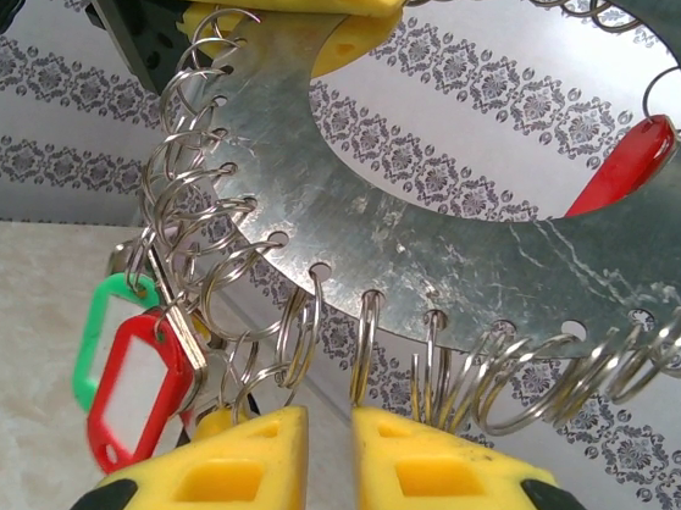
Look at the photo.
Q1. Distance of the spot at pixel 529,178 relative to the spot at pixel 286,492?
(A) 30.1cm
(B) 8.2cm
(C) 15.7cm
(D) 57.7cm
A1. D

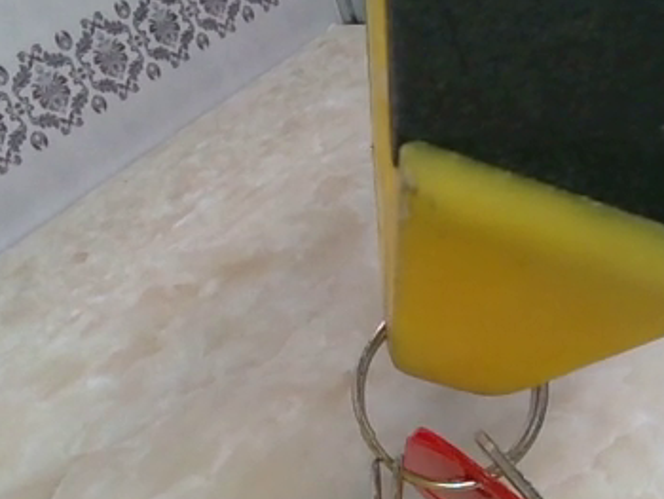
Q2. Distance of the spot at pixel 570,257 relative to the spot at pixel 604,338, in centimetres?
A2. 1.5cm

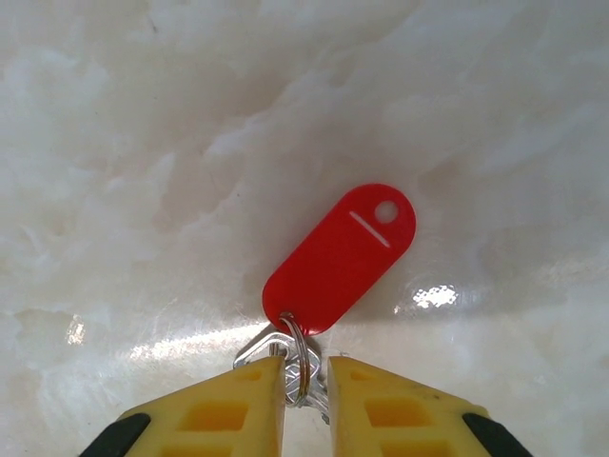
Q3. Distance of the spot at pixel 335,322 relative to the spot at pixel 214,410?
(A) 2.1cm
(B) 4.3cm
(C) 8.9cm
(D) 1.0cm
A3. B

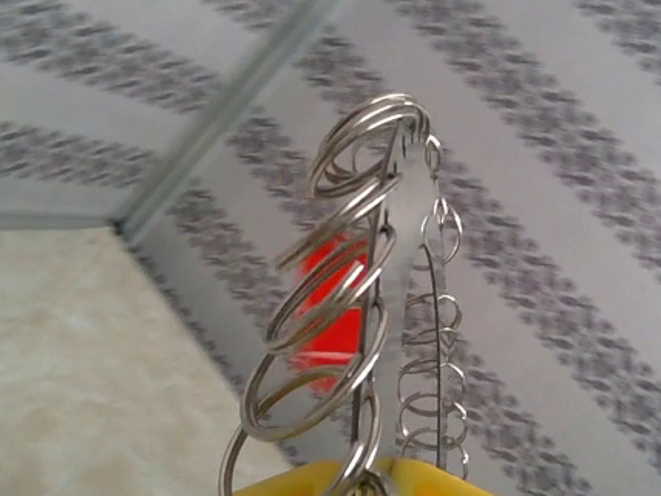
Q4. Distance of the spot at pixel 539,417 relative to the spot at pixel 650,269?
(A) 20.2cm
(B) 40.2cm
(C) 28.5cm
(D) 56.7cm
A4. A

